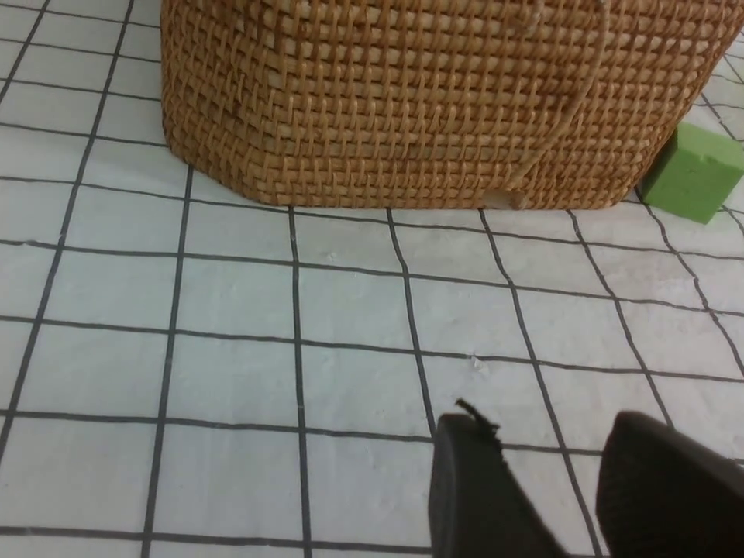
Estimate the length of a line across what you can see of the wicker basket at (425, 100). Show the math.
True size: about 25.4 cm
Opposite edges: (161, 105), (690, 105)
Size in the image = 690 - 161 = 529 px
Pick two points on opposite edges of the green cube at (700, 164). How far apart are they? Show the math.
True size: about 4.7 cm
Opposite edges: (668, 212), (720, 136)
Size in the image = sqrt((720 - 668)^2 + (212 - 136)^2) = 92 px
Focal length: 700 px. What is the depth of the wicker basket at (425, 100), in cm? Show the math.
Depth = focal length * true size / size in the image = 700 * 25.4 / 529 = 33.6 cm
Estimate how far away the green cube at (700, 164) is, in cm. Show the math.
Depth = focal length * true size / size in the image = 700 * 4.7 / 92 = 35.8 cm
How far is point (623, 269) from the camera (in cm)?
34.2
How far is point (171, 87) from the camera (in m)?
0.338
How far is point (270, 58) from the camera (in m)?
0.286
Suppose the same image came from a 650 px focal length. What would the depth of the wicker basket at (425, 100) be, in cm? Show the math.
Depth = focal length * true size / size in the image = 650 * 25.4 / 529 = 31.2 cm
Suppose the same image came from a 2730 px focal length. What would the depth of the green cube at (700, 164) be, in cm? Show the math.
Depth = focal length * true size / size in the image = 2730 * 4.7 / 92 = 139.5 cm
